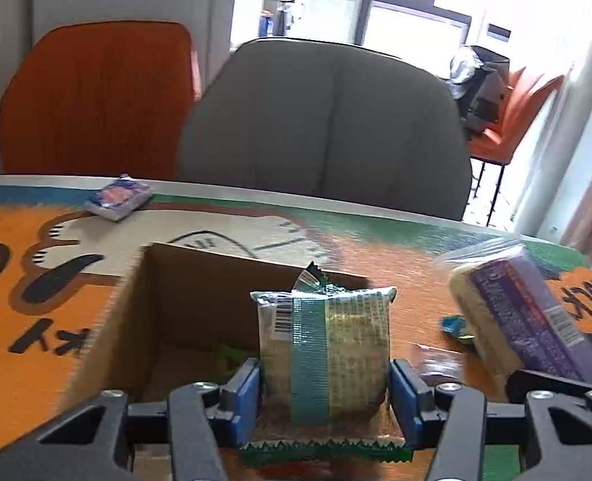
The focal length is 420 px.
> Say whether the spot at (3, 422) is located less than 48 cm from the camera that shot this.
Yes.
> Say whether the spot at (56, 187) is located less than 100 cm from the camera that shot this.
Yes.
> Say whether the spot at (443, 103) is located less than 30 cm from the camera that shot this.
No.
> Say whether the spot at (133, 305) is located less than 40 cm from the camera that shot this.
Yes.
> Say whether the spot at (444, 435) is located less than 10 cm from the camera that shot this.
Yes.
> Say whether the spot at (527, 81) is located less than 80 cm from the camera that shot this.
No.
